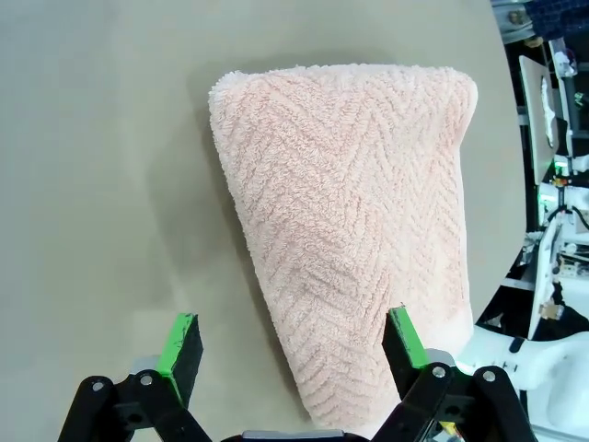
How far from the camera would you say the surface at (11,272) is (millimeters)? 113 mm.
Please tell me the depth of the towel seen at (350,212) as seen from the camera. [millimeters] 161 mm.
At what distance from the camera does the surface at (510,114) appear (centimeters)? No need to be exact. 54 cm.
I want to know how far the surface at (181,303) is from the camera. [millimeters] 171 mm.
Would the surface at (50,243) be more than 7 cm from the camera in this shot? Yes.
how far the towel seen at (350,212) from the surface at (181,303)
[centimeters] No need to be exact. 10 cm.
